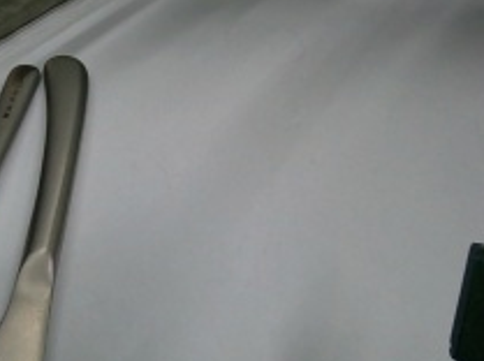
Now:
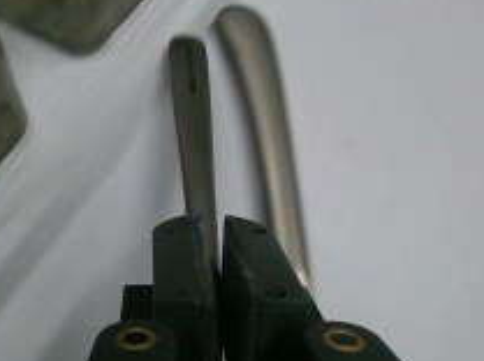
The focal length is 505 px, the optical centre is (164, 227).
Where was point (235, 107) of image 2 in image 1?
[44, 131]
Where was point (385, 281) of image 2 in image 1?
[134, 272]
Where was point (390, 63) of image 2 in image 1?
[189, 110]
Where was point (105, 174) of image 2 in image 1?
out of view
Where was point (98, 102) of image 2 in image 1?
out of view
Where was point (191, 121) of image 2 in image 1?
out of view
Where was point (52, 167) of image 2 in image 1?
out of view
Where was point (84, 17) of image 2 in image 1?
out of view
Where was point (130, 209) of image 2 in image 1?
out of view
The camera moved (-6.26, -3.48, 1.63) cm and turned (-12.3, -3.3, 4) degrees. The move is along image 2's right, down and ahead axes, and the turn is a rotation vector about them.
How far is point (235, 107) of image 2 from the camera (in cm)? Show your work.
Same point in image 1: (44, 131)
Lens distortion: small
Without the rotation = (44, 131) rotated by (12.3, 3.3, -4) degrees = (57, 22)
Disparity in x = 57 - 235 = -178 px
Pixels from centre = 57 - 164 = -107 px
Depth = (focal length * move right - pixels from centre * move ahead) / disparity = (505 * (-6.26) - (-107) * 1.63) / (-178) = (-3161.3 - (-174.41)) / (-178) = -2986.89 / (-178) = 16.8 cm
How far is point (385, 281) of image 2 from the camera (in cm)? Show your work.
Same point in image 1: (134, 272)
Lens distortion: small
Without the rotation = (134, 272) rotated by (12.3, 3.3, -4) degrees = (163, 164)
Disparity in x = 163 - 385 = -222 px
Pixels from centre = 163 - 164 = -1 px
Depth = (focal length * move right - pixels from centre * move ahead) / disparity = (505 * (-6.26) - (-1) * 1.63) / (-222) = (-3161.3 - (-1.63)) / (-222) = -3159.67 / (-222) = 14.2 cm
